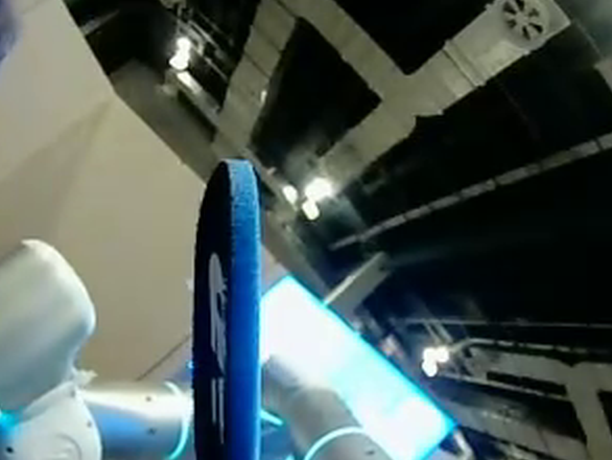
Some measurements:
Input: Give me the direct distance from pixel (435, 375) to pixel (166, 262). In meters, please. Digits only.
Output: 6.52
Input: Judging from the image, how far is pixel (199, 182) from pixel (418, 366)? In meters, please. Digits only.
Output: 6.35
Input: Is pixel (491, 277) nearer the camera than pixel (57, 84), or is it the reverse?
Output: pixel (57, 84)
